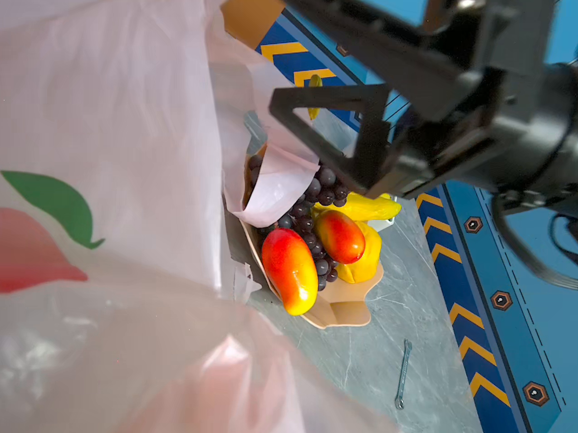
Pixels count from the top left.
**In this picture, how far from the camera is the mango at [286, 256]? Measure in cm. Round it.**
about 29 cm

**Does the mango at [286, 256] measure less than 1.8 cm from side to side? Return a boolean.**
false

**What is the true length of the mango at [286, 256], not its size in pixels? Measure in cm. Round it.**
about 8 cm

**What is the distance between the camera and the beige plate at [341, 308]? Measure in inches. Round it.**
about 16 in

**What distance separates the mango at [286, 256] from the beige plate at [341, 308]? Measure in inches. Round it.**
about 6 in

